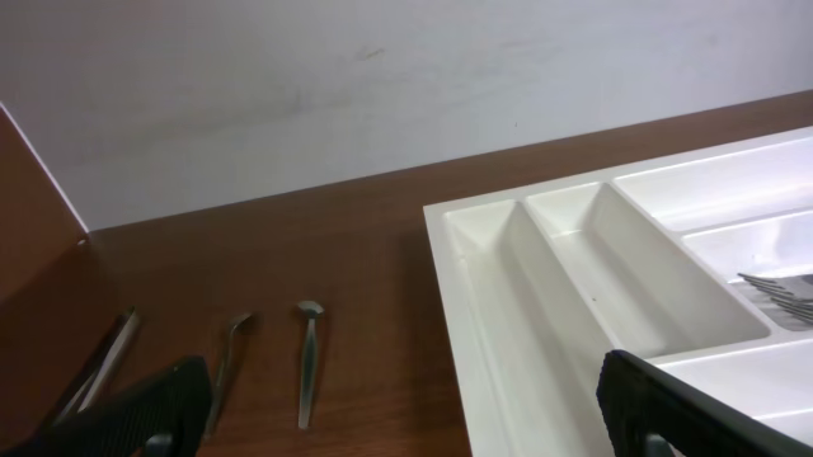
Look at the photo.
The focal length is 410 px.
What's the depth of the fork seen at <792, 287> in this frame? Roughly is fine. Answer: approx. 30 centimetres
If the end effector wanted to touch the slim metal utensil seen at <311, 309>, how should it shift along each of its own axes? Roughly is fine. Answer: left 9 centimetres, down 17 centimetres, forward 24 centimetres
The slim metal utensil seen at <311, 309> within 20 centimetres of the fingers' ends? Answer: no
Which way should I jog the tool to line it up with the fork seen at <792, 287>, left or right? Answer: right
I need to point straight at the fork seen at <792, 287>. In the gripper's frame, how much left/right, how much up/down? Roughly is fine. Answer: right 28 centimetres, down 10 centimetres
